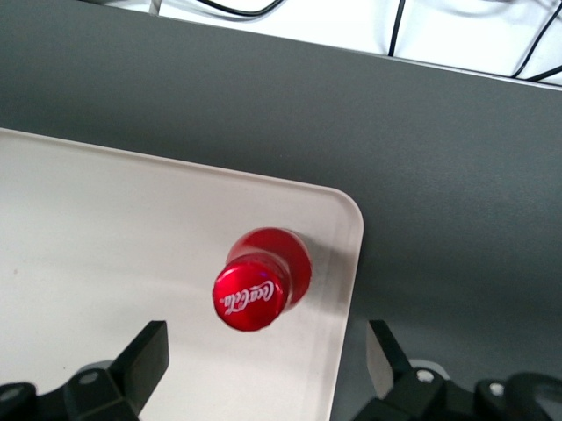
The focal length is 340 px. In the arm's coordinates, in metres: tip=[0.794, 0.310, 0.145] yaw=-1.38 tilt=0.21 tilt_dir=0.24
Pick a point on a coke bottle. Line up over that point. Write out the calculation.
Coke bottle: at (260, 281)
Going straight down, the gripper lands at: (277, 283)
Error right in the picture: about 0.002 m
Error up in the picture: about 0.025 m
Picture right, in the arm's axes = (cos(yaw), sin(yaw)) = (cos(-1.38), sin(-1.38)) = (0.190, -0.982)
Picture up, in the arm's axes = (-sin(yaw), cos(yaw)) = (0.982, 0.190)
Move = error right * picture right + error up * picture up = 0.002 * (0.190, -0.982) + 0.025 * (0.982, 0.190) = (0.025, 0.003) m
Goal = tip + move = (0.794, 0.310) + (0.025, 0.003) = (0.819, 0.313) m
Length of the move = sqrt(0.025^2 + 0.003^2) = 0.025 m
Lined up to begin with (within 0.02 m)? 0.025 >= 0.02, so no
